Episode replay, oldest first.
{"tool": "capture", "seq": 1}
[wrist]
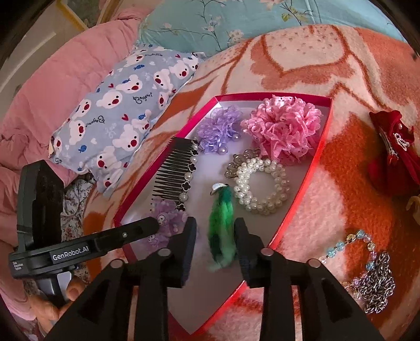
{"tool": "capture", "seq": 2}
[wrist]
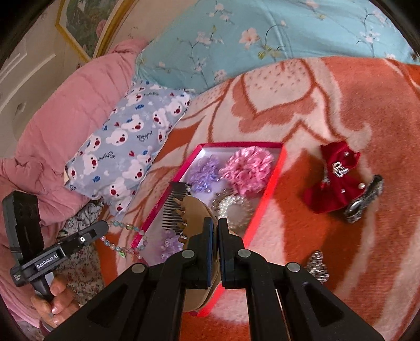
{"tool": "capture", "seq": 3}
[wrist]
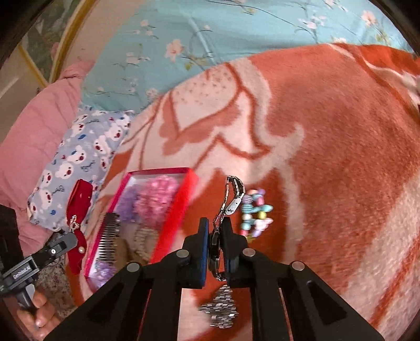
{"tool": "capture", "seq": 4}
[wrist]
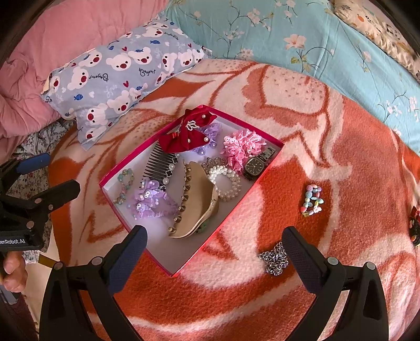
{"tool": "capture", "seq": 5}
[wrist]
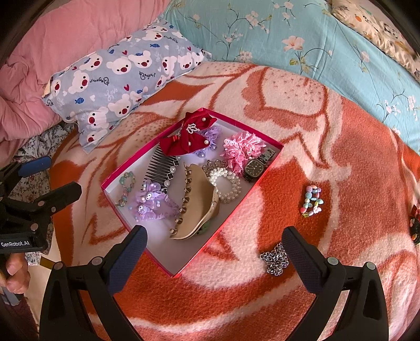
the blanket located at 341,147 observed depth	12 in
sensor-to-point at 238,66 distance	17 in
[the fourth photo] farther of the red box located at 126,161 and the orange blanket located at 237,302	The red box
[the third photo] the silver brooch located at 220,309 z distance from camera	5 in
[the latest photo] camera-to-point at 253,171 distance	10 in
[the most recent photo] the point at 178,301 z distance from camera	7 in
